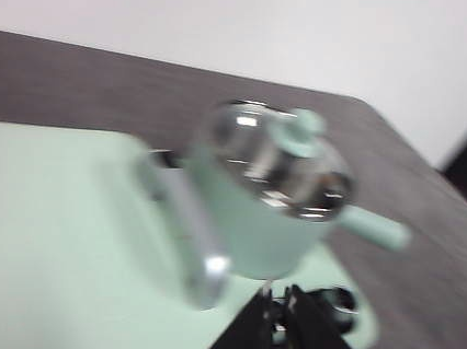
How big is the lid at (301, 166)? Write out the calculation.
True size ≈ 15.1 cm
Edge pixels: (221, 104), (347, 202)
Apparent size = √((347 − 221)² + (202 − 104)²) = 160 px
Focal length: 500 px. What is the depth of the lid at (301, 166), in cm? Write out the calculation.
Depth = focal length × true size / apparent size = 500 × 15.1 / 160 = 47.2 cm
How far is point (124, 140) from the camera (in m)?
0.454
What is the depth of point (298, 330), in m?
0.096
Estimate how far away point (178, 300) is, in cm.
34.4
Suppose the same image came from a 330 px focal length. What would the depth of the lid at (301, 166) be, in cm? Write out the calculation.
Depth = focal length × true size / apparent size = 330 × 15.1 / 160 = 31.1 cm
